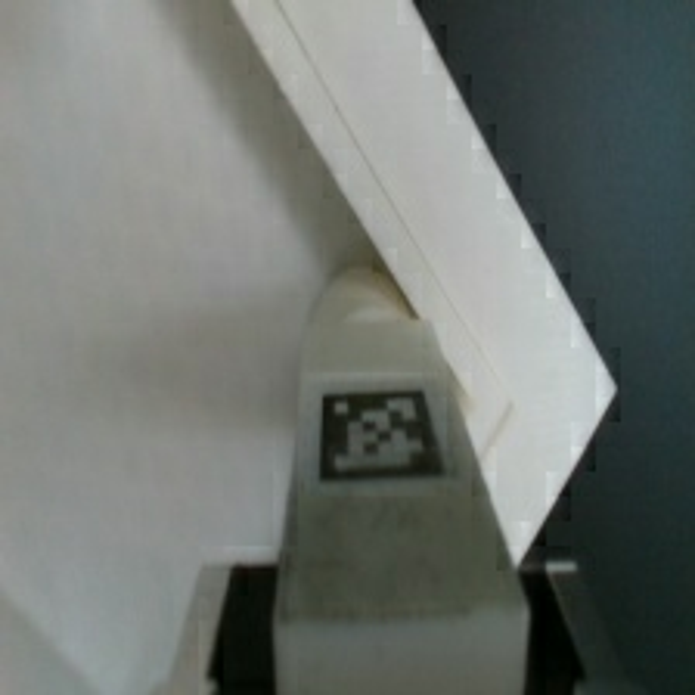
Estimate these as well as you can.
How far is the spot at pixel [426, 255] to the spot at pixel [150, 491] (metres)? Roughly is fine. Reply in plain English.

The Euclidean distance from the spot at pixel [426, 255] to the spot at pixel [150, 491] measures 0.08 metres.

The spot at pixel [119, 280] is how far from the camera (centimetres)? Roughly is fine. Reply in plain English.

From where the picture was taken, the spot at pixel [119, 280] is about 13 centimetres away.

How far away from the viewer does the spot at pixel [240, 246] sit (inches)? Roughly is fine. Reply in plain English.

The spot at pixel [240, 246] has a depth from the camera of 5 inches.

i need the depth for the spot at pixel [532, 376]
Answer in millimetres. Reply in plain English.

The distance from the camera to the spot at pixel [532, 376] is 125 millimetres.

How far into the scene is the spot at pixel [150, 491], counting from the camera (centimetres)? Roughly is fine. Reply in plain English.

In camera coordinates, the spot at pixel [150, 491] has a depth of 14 centimetres.

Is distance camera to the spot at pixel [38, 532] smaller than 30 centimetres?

yes

